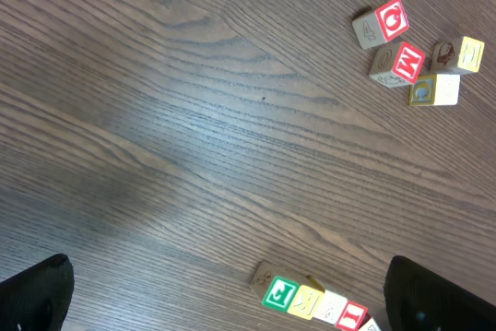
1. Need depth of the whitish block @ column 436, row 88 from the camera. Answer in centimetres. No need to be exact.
around 29 centimeters
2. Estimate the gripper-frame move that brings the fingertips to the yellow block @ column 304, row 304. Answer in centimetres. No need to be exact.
right: 8 centimeters, down: 17 centimeters, forward: 12 centimeters
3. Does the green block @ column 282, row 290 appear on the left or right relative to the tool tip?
right
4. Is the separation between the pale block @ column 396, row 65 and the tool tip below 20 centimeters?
no
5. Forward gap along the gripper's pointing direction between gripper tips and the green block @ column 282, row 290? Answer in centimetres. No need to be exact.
around 12 centimeters
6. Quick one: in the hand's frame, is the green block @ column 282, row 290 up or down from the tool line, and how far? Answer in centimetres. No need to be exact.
down: 15 centimeters
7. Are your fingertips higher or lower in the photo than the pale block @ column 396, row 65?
lower
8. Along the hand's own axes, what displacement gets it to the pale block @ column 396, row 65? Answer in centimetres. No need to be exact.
right: 16 centimeters, up: 4 centimeters, forward: 22 centimeters
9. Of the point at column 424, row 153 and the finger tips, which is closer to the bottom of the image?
the finger tips
